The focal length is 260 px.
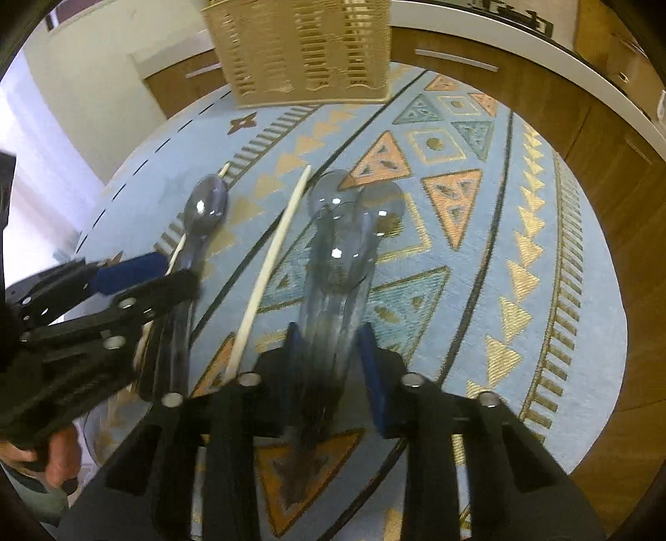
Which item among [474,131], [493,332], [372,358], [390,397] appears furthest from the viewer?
[474,131]

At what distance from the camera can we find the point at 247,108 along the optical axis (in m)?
0.250

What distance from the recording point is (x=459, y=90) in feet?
0.786

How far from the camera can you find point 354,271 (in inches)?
5.38

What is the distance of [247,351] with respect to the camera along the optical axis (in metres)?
0.132

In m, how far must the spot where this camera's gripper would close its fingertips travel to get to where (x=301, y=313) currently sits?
0.024

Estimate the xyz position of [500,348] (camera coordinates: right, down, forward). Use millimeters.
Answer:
(95, 44, 117)

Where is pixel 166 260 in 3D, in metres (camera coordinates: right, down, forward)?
(-0.117, -0.007, 0.154)

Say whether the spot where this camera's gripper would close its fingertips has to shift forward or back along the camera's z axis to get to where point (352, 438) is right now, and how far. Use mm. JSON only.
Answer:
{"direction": "back", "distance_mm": 21}

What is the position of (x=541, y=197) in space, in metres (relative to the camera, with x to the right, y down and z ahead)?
(0.179, -0.063, 0.157)

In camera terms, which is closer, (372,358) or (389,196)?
(372,358)

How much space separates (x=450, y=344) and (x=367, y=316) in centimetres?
4.8

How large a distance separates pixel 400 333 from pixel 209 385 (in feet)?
0.368

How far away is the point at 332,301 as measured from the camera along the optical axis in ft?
0.437

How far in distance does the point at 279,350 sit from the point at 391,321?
0.205ft

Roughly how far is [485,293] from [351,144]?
155 millimetres

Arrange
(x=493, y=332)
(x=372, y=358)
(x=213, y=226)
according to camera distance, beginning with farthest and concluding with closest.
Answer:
1. (x=213, y=226)
2. (x=493, y=332)
3. (x=372, y=358)

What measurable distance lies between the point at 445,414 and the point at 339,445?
0.070 m

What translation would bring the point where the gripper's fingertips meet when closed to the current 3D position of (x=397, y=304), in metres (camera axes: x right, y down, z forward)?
(0.035, -0.018, 0.006)

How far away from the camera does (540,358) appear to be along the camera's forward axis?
0.358ft

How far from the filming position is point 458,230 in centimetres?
15.1

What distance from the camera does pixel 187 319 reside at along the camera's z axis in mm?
141

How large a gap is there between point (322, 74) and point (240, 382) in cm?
26.8

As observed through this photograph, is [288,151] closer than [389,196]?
No

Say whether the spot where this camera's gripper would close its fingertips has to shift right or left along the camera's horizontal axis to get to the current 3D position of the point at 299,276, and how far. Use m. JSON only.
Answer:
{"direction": "left", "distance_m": 0.020}

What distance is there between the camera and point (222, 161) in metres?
0.207

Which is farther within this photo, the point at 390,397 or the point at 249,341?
the point at 249,341
